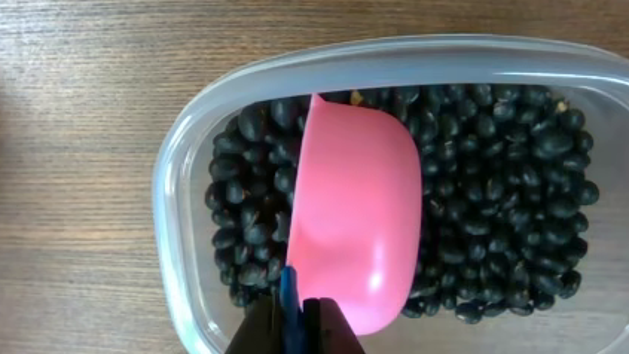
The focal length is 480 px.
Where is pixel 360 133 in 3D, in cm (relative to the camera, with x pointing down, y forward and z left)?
(-1.4, 15.0, -1.4)

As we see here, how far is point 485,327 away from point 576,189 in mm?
93

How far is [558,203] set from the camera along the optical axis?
0.178 m

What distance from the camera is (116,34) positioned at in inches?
7.94

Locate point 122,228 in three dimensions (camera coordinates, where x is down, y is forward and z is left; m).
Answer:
(0.025, 0.234, 0.094)

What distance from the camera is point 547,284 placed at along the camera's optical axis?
0.180 m

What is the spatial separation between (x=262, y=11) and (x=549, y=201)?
134mm

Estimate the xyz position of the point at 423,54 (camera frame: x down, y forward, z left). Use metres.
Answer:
(-0.034, 0.131, -0.030)

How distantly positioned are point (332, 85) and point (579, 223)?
0.109 metres

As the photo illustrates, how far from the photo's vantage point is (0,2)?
0.656 feet

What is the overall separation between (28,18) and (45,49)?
1.5 centimetres

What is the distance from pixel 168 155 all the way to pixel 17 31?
12.3 cm

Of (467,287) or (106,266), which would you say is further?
(106,266)

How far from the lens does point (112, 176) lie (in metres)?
0.225

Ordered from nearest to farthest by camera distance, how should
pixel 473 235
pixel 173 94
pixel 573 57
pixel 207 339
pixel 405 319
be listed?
pixel 573 57 < pixel 207 339 < pixel 473 235 < pixel 173 94 < pixel 405 319

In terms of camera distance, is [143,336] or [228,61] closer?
[228,61]

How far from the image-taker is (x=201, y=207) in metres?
0.163

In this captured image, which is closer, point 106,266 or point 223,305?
point 223,305

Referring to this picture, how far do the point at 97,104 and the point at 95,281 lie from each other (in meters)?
0.093

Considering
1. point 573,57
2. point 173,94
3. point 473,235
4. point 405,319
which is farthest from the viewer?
point 405,319

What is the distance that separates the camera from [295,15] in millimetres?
195

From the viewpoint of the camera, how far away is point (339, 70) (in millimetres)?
134

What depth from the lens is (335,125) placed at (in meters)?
0.149
